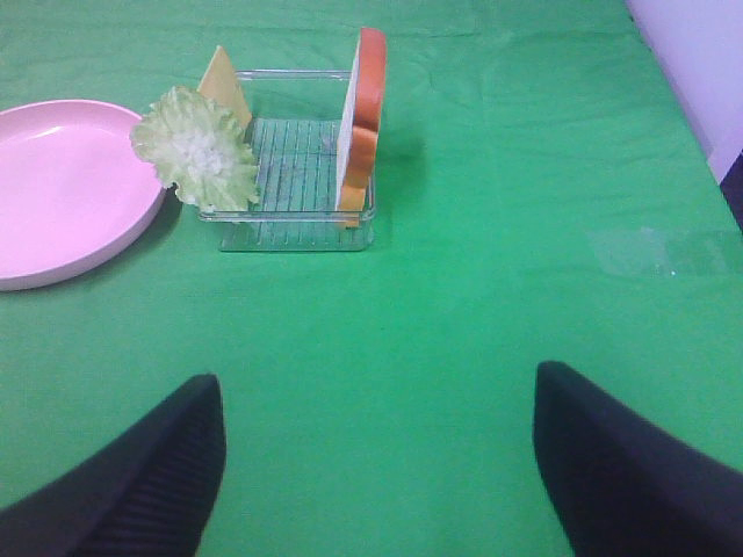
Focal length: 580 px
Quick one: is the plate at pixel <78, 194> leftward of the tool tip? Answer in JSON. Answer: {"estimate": true}
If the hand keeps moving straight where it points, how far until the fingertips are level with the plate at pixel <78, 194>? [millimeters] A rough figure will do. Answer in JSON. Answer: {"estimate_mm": 374}
